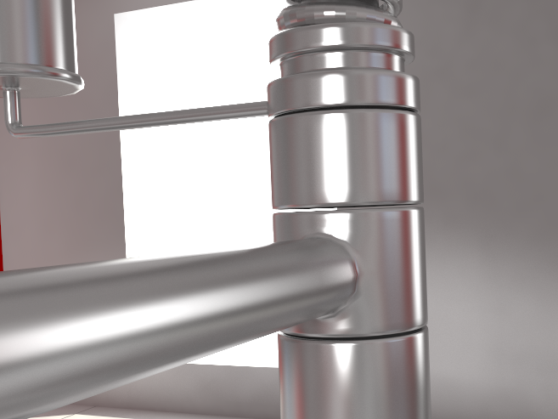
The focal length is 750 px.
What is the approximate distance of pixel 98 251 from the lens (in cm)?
476

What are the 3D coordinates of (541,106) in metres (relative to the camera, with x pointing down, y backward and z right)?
(-0.49, -3.55, 1.26)

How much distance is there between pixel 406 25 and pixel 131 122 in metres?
3.80

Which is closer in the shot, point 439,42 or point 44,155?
point 439,42

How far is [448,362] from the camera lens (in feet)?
12.3

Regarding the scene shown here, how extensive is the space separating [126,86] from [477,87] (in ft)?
7.19

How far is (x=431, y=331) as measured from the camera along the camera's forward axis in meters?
3.80

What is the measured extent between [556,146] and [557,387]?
3.81 ft

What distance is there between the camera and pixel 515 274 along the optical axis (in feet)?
11.8

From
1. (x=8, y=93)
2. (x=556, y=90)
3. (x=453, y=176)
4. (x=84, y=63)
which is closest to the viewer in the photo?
(x=8, y=93)

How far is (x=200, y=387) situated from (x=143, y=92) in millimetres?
1884

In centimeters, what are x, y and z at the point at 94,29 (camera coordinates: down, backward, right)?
(-109, -475, -111)

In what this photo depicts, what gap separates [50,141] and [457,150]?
2.62 metres

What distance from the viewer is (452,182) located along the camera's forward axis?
3.75 meters

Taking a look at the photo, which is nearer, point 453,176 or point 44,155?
point 453,176

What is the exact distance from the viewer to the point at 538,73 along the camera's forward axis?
3552 millimetres

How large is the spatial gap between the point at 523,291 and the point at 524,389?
48 cm

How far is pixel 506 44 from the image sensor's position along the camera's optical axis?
362 cm

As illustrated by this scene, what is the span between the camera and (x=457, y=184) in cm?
373

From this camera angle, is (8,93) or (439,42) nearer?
(8,93)

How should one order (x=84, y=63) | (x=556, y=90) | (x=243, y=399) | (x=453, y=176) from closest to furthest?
(x=556, y=90)
(x=453, y=176)
(x=243, y=399)
(x=84, y=63)

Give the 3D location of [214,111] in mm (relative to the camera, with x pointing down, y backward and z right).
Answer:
(-28, -219, -18)

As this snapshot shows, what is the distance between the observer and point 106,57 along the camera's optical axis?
471 centimetres
